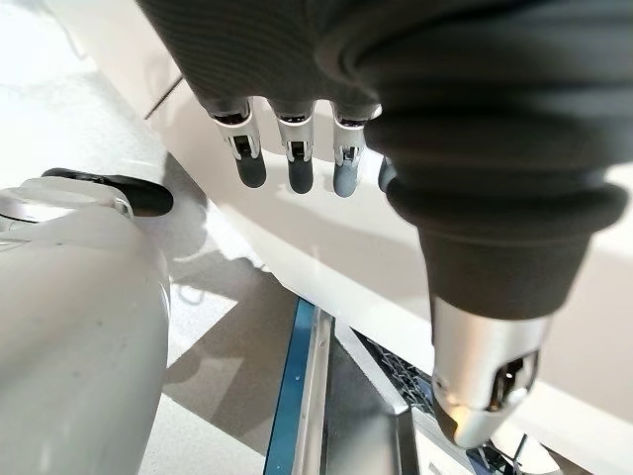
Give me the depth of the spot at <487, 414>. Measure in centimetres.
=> About 8.1 centimetres.
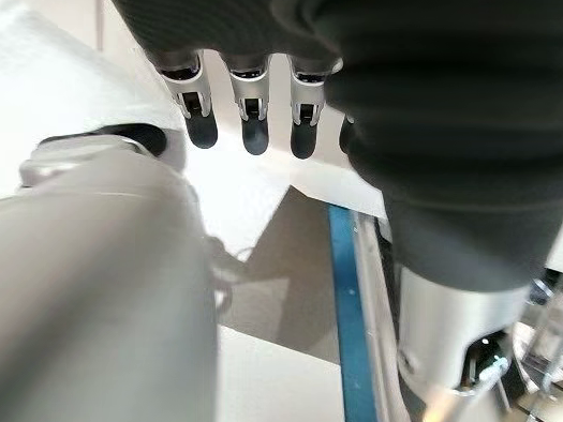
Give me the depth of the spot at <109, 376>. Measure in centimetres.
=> About 12.6 centimetres.
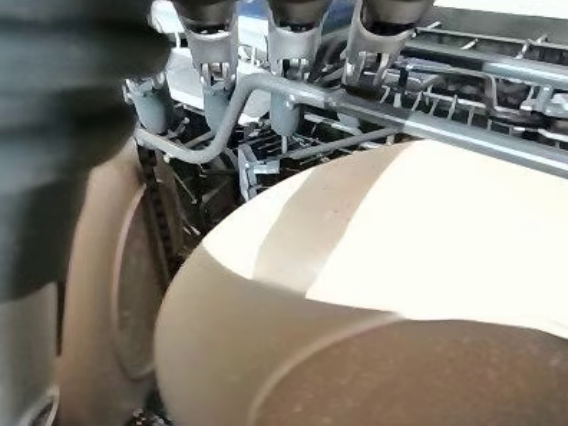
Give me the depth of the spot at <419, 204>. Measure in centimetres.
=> About 12.9 centimetres.
